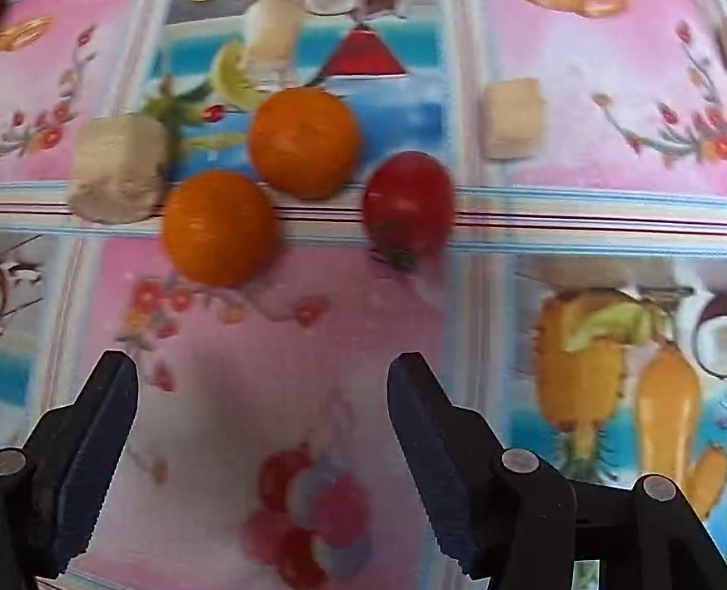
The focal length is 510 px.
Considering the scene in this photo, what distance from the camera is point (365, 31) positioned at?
0.618ft

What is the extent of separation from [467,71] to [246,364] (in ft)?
0.441

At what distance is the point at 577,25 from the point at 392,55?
8.5cm

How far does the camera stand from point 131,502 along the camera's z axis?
0.148 m

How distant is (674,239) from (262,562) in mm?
175

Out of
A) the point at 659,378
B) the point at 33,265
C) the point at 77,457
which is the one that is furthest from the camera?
the point at 33,265

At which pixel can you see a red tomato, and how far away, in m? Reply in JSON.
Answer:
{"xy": [407, 195], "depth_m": 0.145}

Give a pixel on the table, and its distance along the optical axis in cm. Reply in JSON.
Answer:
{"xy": [620, 54], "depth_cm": 18.1}

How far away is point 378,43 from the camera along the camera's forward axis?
7.34 inches

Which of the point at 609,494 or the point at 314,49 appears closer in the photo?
the point at 609,494

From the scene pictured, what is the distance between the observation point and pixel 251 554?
5.64 inches

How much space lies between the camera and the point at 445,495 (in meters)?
0.086

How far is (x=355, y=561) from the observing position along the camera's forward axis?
5.58 inches

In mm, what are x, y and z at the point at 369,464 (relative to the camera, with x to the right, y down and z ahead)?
(3, 51, 150)

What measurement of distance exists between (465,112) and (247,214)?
9.0 cm

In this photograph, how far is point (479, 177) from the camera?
171 millimetres

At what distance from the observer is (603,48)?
0.595ft

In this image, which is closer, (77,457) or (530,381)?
(77,457)

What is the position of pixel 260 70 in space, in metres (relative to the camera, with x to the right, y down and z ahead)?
(-0.039, -0.089, 0.187)
